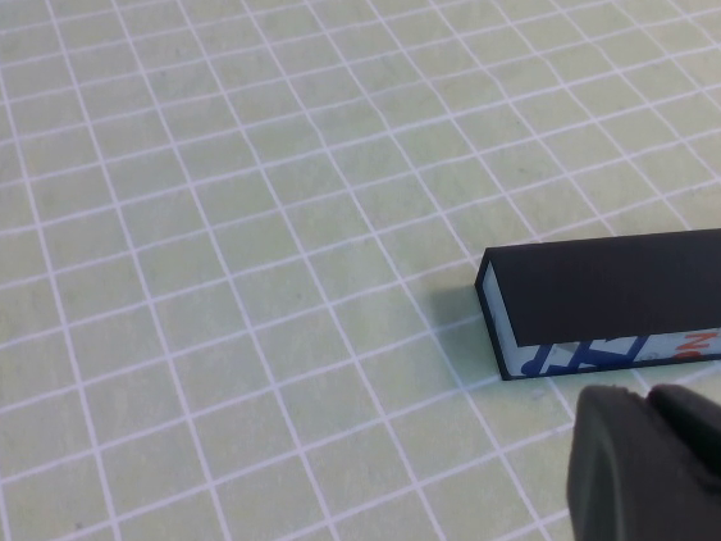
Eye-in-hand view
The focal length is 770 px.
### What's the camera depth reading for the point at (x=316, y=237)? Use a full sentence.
The image puts the point at (x=316, y=237) at a depth of 19.0 inches.

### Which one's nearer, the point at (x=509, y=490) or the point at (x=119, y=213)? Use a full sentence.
Of the point at (x=509, y=490) and the point at (x=119, y=213), the lower depth value goes to the point at (x=509, y=490).

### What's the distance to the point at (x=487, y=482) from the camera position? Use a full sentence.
Along the camera's viewing axis, the point at (x=487, y=482) is 15.5 inches out.

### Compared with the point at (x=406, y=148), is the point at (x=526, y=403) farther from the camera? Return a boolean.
false

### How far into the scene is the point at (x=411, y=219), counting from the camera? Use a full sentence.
Measured from the camera, the point at (x=411, y=219) is 19.5 inches away.

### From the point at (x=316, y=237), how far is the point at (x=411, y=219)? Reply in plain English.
Straight-line distance, the point at (x=316, y=237) to the point at (x=411, y=219): 2.5 inches.

